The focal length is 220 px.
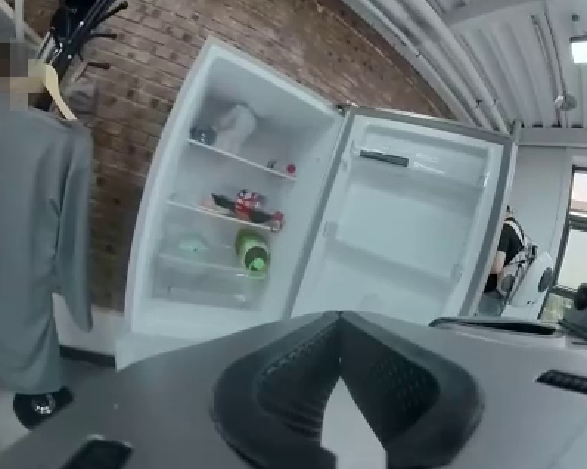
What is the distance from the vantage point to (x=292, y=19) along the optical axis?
0.97 metres

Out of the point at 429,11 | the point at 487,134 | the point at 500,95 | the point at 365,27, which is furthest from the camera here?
the point at 500,95

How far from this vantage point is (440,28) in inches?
35.19

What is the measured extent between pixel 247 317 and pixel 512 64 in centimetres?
276.3

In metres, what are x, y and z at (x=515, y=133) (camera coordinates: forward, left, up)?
(1.729, -2.729, 1.210)

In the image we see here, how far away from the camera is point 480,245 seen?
41.5 cm

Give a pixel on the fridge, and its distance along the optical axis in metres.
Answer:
(226, 211), 0.813 metres

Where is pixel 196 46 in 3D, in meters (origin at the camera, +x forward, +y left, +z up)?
(0.862, 0.527, 0.894)

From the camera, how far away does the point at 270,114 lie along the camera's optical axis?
0.79 metres

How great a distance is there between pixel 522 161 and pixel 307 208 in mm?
3081

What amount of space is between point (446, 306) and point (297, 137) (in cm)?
81.9

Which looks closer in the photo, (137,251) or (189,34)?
(137,251)

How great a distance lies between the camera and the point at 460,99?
59.09 inches

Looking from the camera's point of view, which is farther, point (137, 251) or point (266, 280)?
point (266, 280)

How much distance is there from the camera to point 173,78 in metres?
0.88

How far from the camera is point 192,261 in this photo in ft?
2.45

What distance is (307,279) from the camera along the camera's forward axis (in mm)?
655

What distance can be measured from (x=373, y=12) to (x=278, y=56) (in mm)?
767
